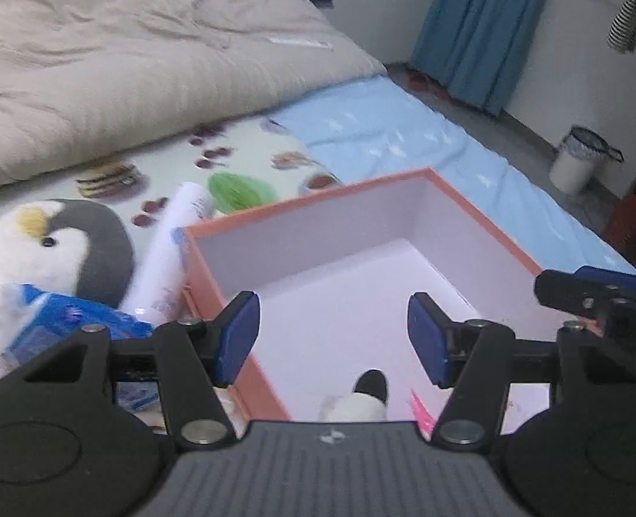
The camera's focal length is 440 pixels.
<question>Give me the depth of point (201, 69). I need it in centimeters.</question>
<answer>64.1</answer>
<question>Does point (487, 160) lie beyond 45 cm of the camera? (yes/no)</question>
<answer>Yes</answer>
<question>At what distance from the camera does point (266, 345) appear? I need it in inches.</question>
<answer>17.7</answer>
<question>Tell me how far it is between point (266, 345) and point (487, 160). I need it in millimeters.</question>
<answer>597</answer>
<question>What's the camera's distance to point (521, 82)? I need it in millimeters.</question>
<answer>2087</answer>
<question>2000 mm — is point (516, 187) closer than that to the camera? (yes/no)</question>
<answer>Yes</answer>
